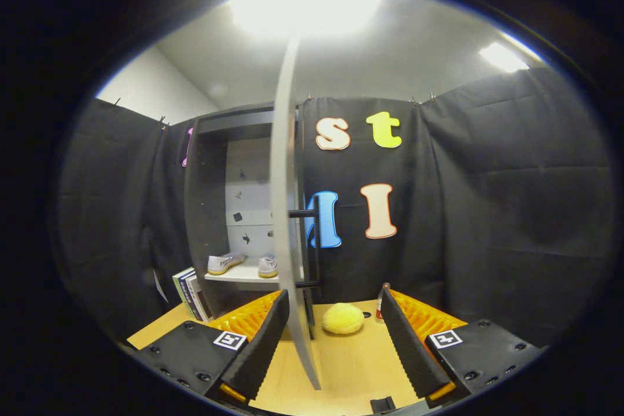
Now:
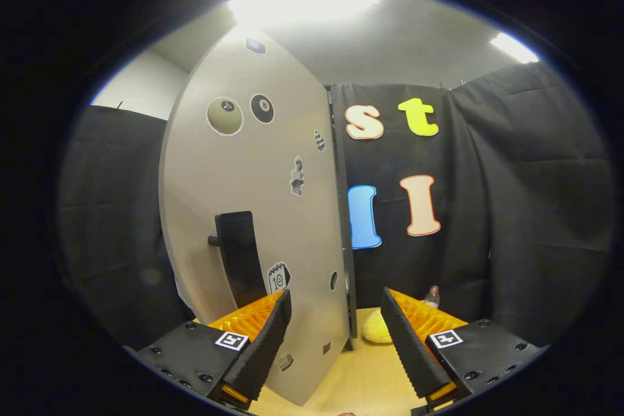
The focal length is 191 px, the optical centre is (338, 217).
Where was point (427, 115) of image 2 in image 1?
[392, 128]
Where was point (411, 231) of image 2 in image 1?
[368, 233]
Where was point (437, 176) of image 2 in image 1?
[396, 184]
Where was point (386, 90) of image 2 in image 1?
[358, 103]
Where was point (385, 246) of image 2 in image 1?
[344, 246]
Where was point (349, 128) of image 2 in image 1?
[318, 139]
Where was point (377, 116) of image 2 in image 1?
[345, 128]
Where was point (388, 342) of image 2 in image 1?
[346, 333]
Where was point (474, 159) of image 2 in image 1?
[433, 170]
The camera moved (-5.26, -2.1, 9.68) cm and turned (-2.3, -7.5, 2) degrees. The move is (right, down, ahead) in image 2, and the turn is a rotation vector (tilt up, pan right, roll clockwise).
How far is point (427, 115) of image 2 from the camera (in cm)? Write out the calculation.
Same point in image 1: (392, 128)
Lens distortion: too large to triangulate
Depth by eye ≈ 78.1 cm
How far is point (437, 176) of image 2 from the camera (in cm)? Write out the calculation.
Same point in image 1: (396, 184)
Lens distortion: too large to triangulate
Depth by eye ≈ 79.7 cm
